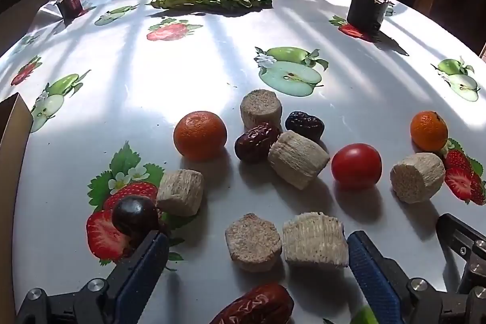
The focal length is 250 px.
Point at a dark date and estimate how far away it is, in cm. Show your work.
Pixel: (304, 126)
Edge pixels: (287, 117), (322, 132)
Size in pixels = √((322 - 287)² + (132 - 117)²) = 38 px
True size ≈ 2.6 cm
Depth = focal length · true size / size in pixels = 250 · 2.6 / 38 = 17.1 cm
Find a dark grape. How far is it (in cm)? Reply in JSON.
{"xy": [135, 216], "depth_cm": 11.1}
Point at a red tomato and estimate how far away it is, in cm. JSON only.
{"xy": [356, 166], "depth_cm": 13.1}
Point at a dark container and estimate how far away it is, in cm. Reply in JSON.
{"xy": [367, 11], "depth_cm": 27.8}
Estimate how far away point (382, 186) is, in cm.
14.9
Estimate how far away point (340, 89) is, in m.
0.206
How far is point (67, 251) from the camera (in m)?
0.110
